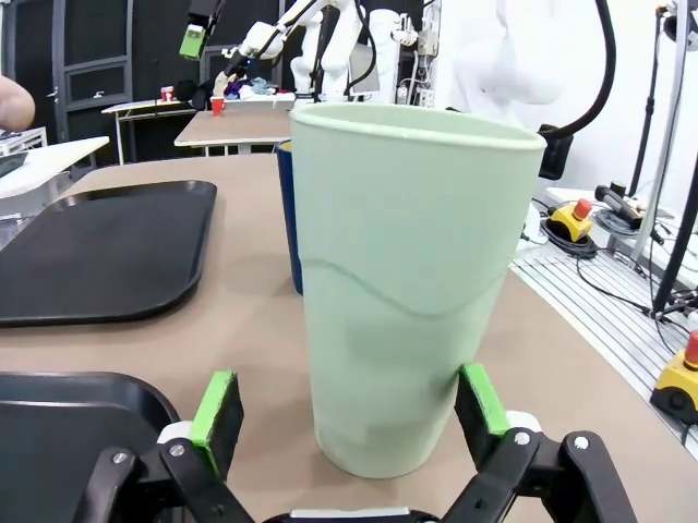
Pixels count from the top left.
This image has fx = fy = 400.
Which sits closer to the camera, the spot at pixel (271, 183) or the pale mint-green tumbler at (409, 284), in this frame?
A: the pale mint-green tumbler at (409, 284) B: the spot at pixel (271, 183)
A
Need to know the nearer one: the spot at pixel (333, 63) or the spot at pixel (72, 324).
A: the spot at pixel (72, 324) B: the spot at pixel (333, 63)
A
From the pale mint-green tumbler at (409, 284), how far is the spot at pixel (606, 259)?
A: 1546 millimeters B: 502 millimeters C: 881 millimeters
C
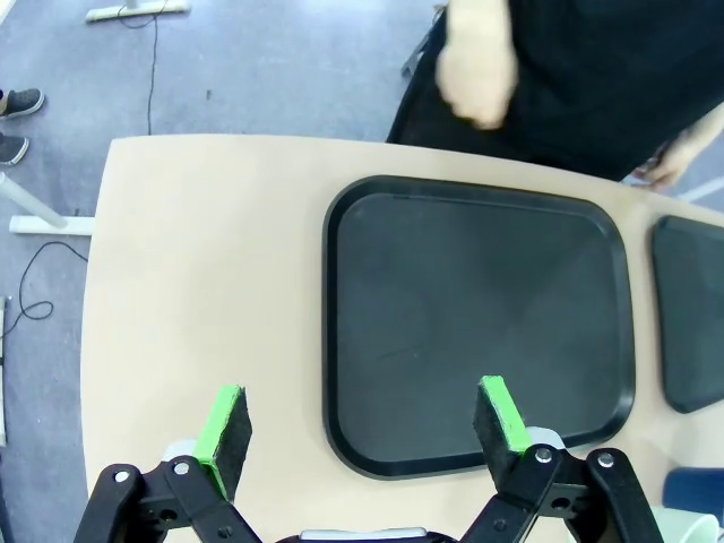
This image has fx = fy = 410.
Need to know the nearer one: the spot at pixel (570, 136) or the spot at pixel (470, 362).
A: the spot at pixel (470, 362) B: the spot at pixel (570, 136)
A
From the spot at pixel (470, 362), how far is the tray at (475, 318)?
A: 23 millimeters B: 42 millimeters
B
